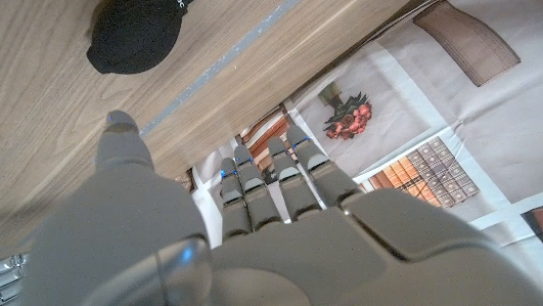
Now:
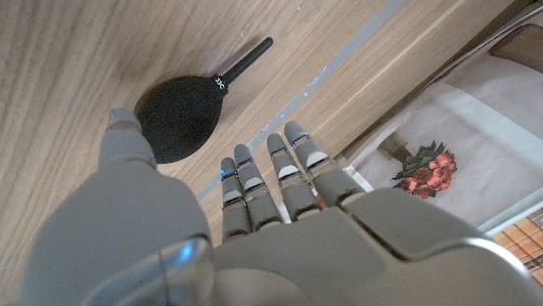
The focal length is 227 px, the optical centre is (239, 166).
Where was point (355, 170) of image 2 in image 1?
[298, 112]
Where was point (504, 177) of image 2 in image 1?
[399, 125]
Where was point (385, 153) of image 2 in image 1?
[323, 99]
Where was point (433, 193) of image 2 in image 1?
[351, 136]
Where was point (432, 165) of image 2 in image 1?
[355, 112]
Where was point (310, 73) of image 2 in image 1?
[265, 9]
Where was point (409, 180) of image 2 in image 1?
[337, 124]
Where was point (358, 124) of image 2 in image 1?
[305, 70]
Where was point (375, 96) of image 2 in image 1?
[322, 45]
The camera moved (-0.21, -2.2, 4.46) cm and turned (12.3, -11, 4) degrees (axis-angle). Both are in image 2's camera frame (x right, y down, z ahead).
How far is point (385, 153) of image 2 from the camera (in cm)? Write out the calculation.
In image 1: (323, 99)
Lens distortion: small, but non-square pixels can throw off triangulation
Estimated depth ≈ 41.7 cm
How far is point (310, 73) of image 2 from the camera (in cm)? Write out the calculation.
In image 1: (265, 9)
Lens distortion: small, but non-square pixels can throw off triangulation
Estimated depth ≈ 25.6 cm
